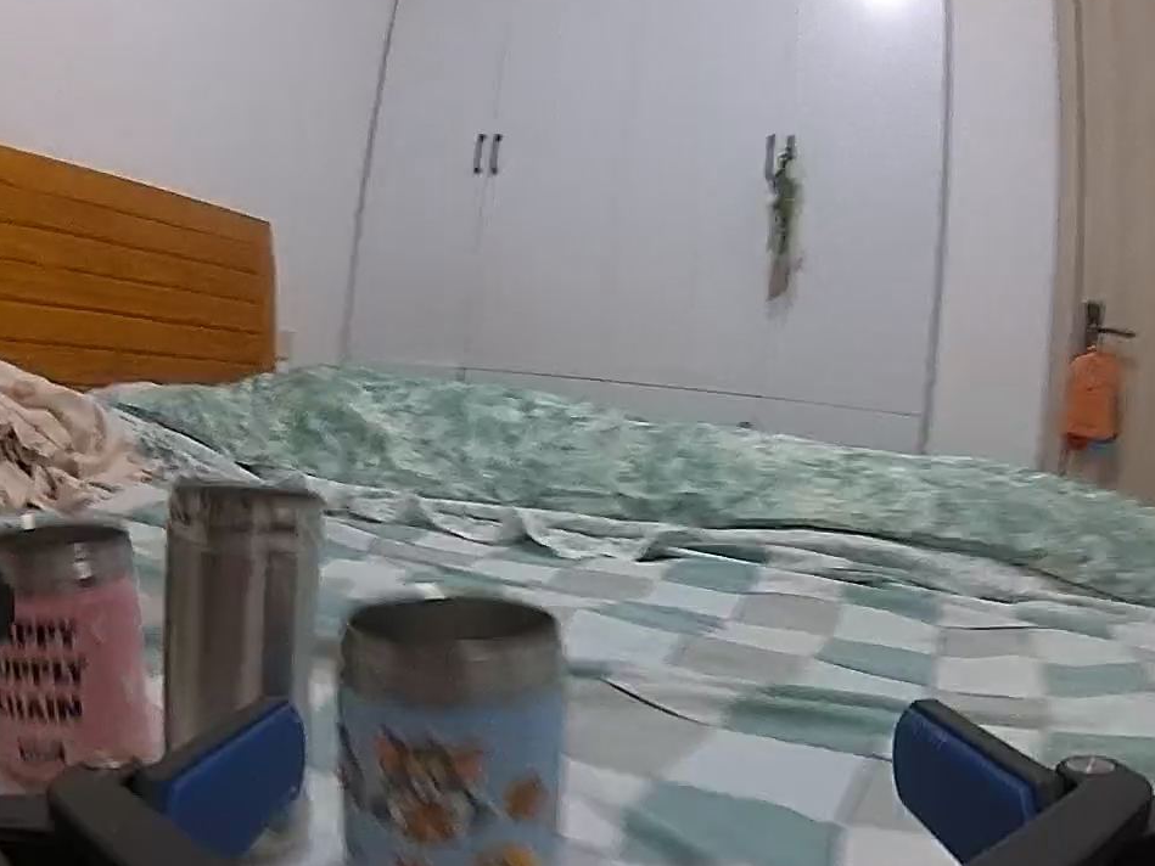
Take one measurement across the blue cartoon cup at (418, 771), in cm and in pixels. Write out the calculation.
Real size ≈ 7.7 cm
Endpoints: (338, 771), (564, 771)
Size in the image = 564 - 338 = 226 px
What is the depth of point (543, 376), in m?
2.479
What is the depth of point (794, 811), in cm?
43.3
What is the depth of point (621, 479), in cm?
121.2
